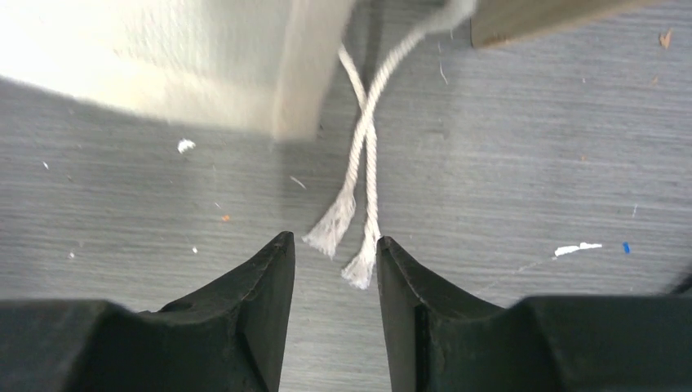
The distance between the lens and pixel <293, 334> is 23 cm.
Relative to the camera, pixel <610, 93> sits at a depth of 18 cm.
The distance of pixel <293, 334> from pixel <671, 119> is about 25 cm.
